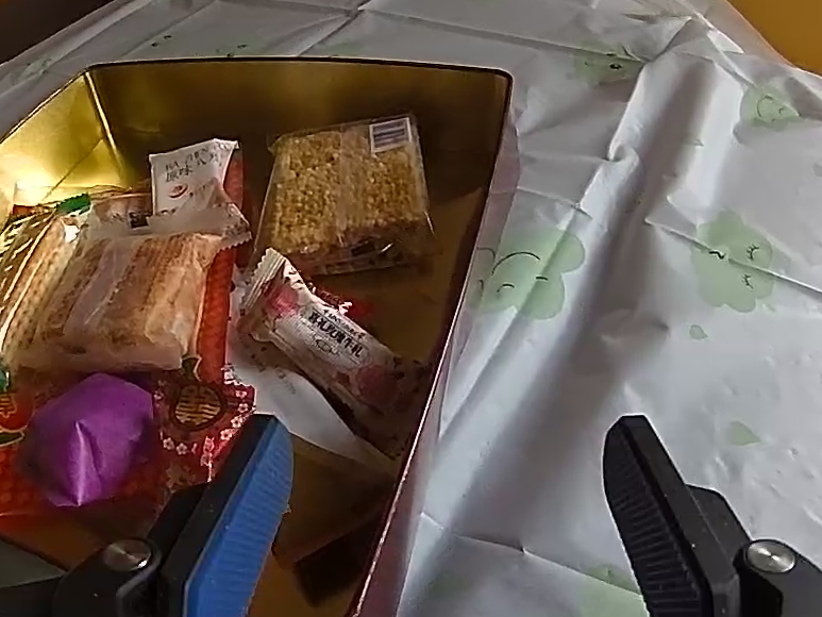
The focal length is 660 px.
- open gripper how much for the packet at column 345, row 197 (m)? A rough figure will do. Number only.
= 0.07
